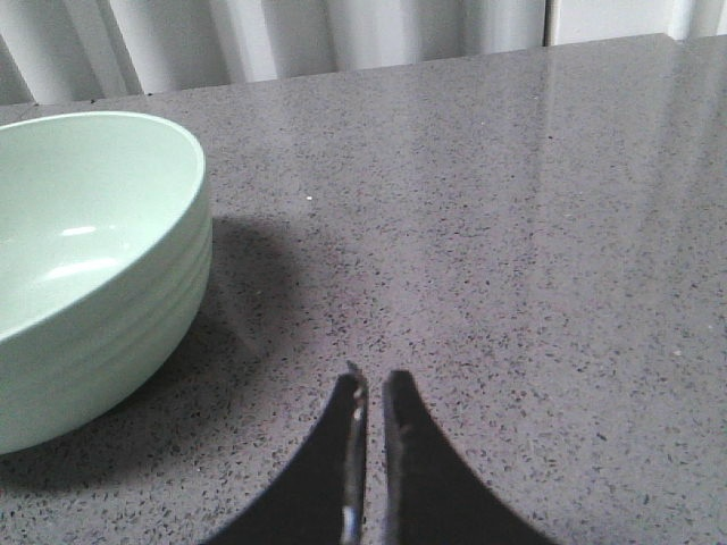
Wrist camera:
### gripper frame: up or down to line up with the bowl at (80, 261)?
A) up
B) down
B) down

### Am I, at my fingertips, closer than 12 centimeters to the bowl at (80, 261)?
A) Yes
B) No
B) No

